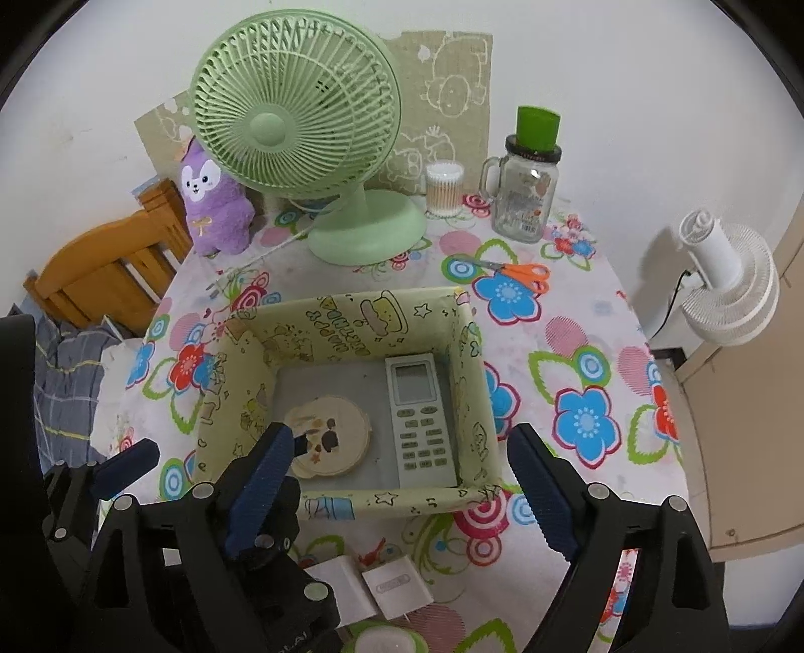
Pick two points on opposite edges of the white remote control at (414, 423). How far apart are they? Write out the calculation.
Actual size ≈ 4.3 cm
Endpoints: (392, 426), (445, 419)
Size in pixels = √((445 - 392)² + (426 - 419)²) = 53 px
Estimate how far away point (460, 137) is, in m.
0.394
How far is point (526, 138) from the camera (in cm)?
27.9
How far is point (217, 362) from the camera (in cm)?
20.8
